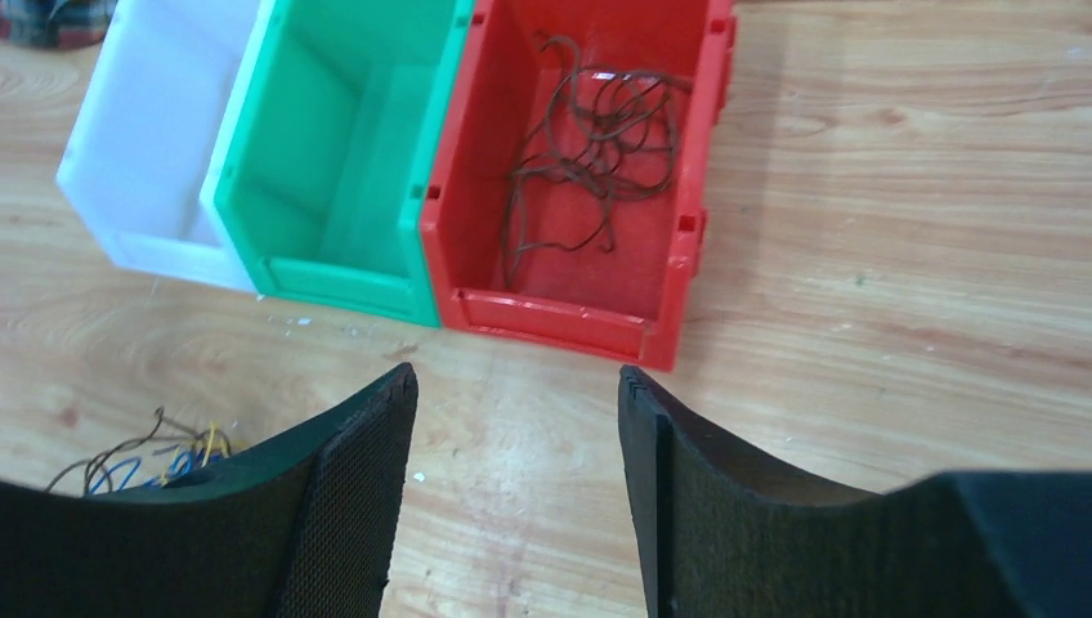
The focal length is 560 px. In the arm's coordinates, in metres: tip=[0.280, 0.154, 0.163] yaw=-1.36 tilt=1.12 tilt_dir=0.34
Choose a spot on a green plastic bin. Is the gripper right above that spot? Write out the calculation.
Green plastic bin: pixel (316, 186)
Spot straight below the gripper: (603, 408)
Error right in the image ≈ -0.171 m
Error up in the image ≈ 0.137 m
Image right, in the arm's axes = (cos(yaw), sin(yaw)) = (cos(-1.36), sin(-1.36)) = (0.209, -0.978)
Image up, in the arm's axes = (-sin(yaw), cos(yaw)) = (0.978, 0.209)
Move = error right × image right + error up × image up = -0.171 × (0.209, -0.978) + 0.137 × (0.978, 0.209) = (0.098, 0.196) m
New position = tip + move = (0.280, 0.154) + (0.098, 0.196) = (0.378, 0.350) m
Distance to move = √(0.098² + 0.196²) = 0.219 m
Lined up (within 0.02 m)? 0.219 ≥ 0.02, so no
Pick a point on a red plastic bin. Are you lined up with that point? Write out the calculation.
Red plastic bin: pixel (616, 292)
Spot straight below the gripper: (603, 408)
Error right in the image ≈ 0.009 m
Error up in the image ≈ 0.061 m
Image right, in the arm's axes = (cos(yaw), sin(yaw)) = (cos(-1.36), sin(-1.36)) = (0.209, -0.978)
Image up, in the arm's axes = (-sin(yaw), cos(yaw)) = (0.978, 0.209)
Move = error right × image right + error up × image up = 0.009 × (0.209, -0.978) + 0.061 × (0.978, 0.209) = (0.062, 0.004) m
New position = tip + move = (0.280, 0.154) + (0.062, 0.004) = (0.342, 0.158) m
Distance to move = √(0.062² + 0.004²) = 0.062 m
Lined up (within 0.02 m)? 0.062 ≥ 0.02, so no
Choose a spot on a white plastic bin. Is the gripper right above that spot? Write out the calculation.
White plastic bin: pixel (134, 164)
Spot straight below the gripper: (603, 408)
Error right in the image ≈ -0.290 m
Error up in the image ≈ 0.155 m
Image right, in the arm's axes = (cos(yaw), sin(yaw)) = (cos(-1.36), sin(-1.36)) = (0.209, -0.978)
Image up, in the arm's axes = (-sin(yaw), cos(yaw)) = (0.978, 0.209)
Move = error right × image right + error up × image up = -0.290 × (0.209, -0.978) + 0.155 × (0.978, 0.209) = (0.091, 0.316) m
New position = tip + move = (0.280, 0.154) + (0.091, 0.316) = (0.371, 0.470) m
Distance to move = √(0.091² + 0.316²) = 0.329 m
Lined up (within 0.02 m)? 0.329 ≥ 0.02, so no
